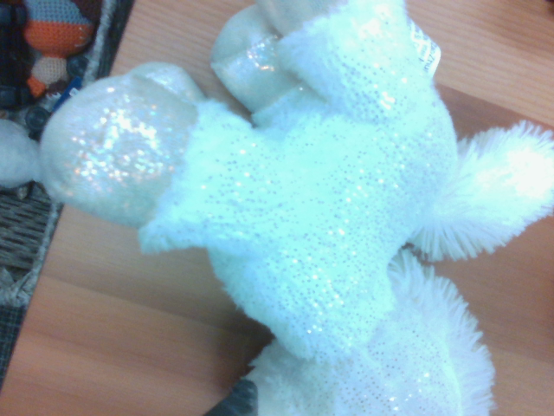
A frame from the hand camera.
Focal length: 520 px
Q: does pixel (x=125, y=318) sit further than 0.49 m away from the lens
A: Nope.
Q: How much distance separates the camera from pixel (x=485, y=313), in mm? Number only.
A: 229
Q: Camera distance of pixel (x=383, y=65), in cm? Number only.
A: 14.7
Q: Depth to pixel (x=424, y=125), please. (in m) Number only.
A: 0.157
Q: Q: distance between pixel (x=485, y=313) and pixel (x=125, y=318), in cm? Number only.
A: 15.2
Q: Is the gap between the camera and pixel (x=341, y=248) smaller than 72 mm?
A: Nope.
